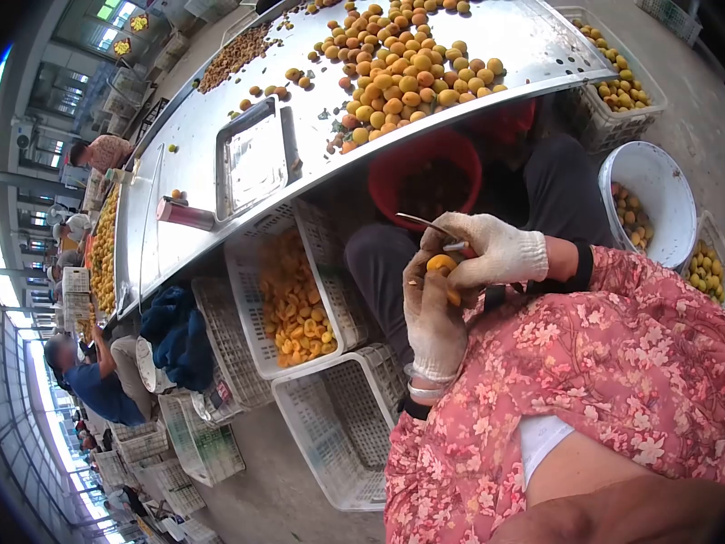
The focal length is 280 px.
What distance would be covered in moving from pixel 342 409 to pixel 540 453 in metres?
0.929

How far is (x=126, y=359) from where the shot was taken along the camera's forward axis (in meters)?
1.123

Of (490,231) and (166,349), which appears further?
(166,349)

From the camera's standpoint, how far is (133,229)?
110.3cm

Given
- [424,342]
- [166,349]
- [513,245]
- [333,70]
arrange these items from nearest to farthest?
[513,245] < [424,342] < [333,70] < [166,349]

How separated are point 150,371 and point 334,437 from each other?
1.105 metres

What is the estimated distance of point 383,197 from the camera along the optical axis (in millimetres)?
729

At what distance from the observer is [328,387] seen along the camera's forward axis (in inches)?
39.18

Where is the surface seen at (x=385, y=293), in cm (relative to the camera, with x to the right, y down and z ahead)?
(4.1, 3.7, 49.0)

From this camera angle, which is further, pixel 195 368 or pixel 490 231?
pixel 195 368

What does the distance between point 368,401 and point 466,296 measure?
0.792 m

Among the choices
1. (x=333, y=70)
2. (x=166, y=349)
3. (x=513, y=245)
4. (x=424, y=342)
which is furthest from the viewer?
(x=166, y=349)

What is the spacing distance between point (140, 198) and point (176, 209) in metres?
0.834

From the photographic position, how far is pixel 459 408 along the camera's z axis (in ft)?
0.816

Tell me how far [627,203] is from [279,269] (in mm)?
1243

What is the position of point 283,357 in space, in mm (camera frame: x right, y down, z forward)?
(-275, 297, 904)

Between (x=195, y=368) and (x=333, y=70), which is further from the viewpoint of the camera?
(x=195, y=368)

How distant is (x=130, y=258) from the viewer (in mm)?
1125

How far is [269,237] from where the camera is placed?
0.997 m

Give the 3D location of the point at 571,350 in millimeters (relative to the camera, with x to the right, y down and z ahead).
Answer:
(189, 72, 193)

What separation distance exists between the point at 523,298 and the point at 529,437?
173mm

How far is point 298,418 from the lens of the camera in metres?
0.793

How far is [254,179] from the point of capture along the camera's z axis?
27.61 inches
